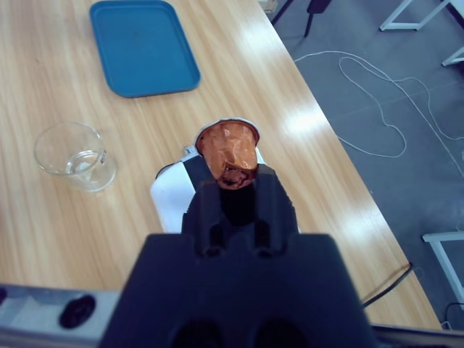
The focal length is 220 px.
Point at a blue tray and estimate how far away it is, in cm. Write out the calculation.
Position in the image: (147, 58)
Endpoints: (100, 56), (184, 35)
Apparent span = sqrt((184 - 100)^2 + (56 - 35)^2) = 87 px
Actual span ≈ 17.4 cm
Depth = focal length * actual span / apparent span = 220 * 17.4 / 87 = 44.0 cm
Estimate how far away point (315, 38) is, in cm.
184.1
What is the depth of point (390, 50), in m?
2.125
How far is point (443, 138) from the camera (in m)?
1.923
